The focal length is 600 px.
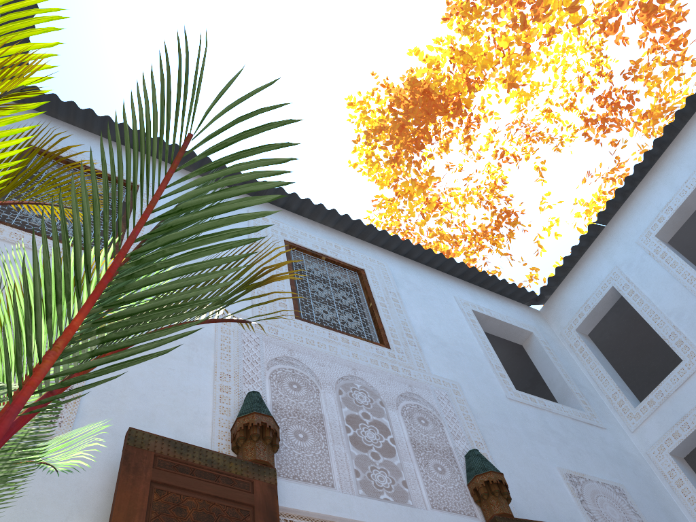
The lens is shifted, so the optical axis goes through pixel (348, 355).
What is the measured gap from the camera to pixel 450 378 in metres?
3.72

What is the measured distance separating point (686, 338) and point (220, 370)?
3243mm

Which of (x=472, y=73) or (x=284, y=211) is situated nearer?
(x=284, y=211)

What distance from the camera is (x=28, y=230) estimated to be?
2.88 meters

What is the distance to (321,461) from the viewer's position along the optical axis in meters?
2.58

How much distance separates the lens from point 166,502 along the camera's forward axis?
1.93m

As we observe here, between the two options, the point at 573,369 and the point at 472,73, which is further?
the point at 472,73

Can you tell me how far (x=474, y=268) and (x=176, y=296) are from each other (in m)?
4.51

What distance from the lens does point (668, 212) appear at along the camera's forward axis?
14.9 feet

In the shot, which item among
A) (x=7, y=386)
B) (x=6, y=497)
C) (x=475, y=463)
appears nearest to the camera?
(x=7, y=386)

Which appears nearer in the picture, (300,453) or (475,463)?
(300,453)

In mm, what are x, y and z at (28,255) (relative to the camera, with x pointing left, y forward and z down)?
(1470, 2737, -459)

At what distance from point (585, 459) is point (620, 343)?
2.71 m

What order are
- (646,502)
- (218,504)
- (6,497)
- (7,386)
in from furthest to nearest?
1. (646,502)
2. (218,504)
3. (6,497)
4. (7,386)

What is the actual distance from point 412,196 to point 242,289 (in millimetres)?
8634

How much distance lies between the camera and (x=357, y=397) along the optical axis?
3.08 meters

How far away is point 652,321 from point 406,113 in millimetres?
5174

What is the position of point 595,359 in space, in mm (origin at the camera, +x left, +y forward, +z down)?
(-1997, 4800, 33)

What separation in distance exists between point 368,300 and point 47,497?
8.52 ft

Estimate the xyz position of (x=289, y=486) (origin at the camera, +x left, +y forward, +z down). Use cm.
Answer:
(23, 236, 52)

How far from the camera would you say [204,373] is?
268cm

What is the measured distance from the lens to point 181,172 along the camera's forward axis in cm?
422

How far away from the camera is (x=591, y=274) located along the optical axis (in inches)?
201
